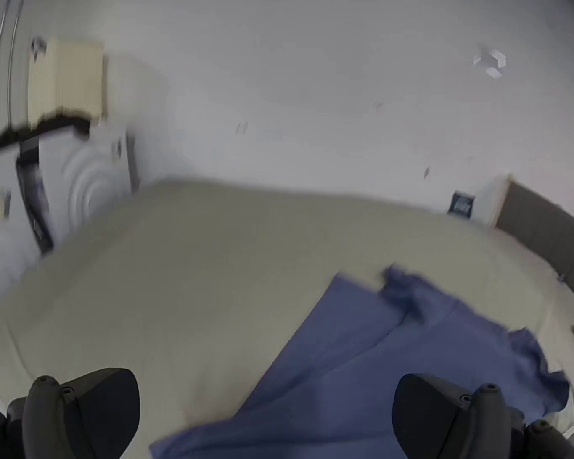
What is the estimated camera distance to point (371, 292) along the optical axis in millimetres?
474

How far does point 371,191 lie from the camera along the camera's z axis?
3.995 feet

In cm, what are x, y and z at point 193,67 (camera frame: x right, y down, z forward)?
(-43.9, -83.2, 97.0)

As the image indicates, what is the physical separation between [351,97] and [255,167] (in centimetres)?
59.3

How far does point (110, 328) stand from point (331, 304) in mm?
417

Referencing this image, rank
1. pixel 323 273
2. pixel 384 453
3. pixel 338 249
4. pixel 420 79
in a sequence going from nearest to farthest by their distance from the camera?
pixel 384 453 → pixel 323 273 → pixel 338 249 → pixel 420 79

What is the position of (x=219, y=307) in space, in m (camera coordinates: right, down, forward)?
(-0.124, 0.141, 0.407)

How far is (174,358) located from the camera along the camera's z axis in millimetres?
298

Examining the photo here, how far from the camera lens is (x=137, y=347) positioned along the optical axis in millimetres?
301

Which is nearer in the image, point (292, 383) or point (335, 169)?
point (292, 383)

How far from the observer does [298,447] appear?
0.203 metres

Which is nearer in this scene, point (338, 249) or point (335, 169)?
point (338, 249)

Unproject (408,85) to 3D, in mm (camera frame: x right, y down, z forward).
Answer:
(605, -735, 975)

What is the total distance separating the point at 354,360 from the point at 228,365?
196 millimetres

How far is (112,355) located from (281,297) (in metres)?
0.327

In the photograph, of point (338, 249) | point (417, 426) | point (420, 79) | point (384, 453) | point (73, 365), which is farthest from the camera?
point (420, 79)

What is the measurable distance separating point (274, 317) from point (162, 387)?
22.3cm

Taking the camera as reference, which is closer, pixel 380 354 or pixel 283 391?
pixel 283 391

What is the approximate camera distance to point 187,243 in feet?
1.949

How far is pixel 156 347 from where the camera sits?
0.308 metres

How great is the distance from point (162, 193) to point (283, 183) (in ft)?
1.942

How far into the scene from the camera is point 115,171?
0.953m

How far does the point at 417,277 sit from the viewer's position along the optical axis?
1.616 feet
